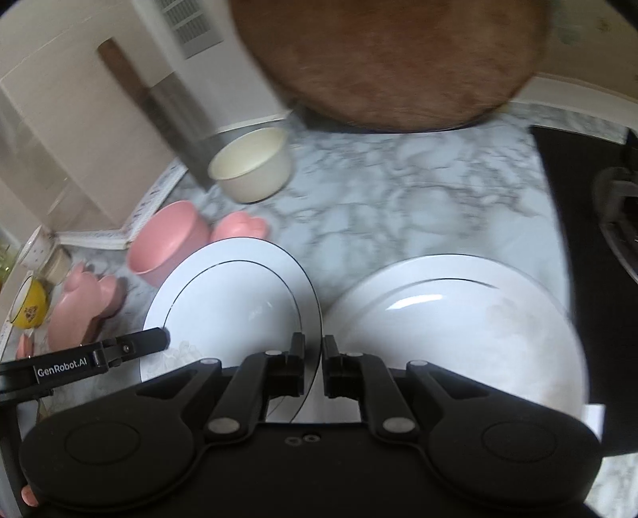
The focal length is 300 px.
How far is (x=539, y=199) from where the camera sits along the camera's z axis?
0.247 meters

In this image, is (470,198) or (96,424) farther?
(470,198)

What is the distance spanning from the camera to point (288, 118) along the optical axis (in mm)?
407

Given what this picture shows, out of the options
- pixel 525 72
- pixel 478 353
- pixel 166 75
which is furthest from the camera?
pixel 166 75

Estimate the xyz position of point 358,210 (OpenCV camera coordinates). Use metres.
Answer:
(0.049, -0.066, 0.319)

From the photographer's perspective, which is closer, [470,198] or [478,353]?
[478,353]

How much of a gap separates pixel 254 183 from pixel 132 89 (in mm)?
231

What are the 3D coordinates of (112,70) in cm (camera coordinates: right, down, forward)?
(-27.0, -26.9, 25.9)

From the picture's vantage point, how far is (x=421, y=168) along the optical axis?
1.068ft

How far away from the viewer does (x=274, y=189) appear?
37.3 centimetres

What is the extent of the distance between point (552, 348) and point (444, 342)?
0.085m

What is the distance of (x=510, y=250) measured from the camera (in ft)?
0.763

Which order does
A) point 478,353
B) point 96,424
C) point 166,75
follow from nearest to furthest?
1. point 96,424
2. point 478,353
3. point 166,75

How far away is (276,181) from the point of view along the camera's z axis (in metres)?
0.365

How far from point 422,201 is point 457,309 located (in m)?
0.140

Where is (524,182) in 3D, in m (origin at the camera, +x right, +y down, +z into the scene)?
(0.241, -0.101, 0.265)

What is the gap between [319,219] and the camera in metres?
0.331

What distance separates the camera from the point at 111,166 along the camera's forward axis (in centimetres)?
31.2

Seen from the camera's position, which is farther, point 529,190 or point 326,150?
point 326,150

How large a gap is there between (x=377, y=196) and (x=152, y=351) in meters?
0.272

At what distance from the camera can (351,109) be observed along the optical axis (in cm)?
35.9

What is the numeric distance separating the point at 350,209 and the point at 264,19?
261 millimetres

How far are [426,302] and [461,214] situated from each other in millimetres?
122
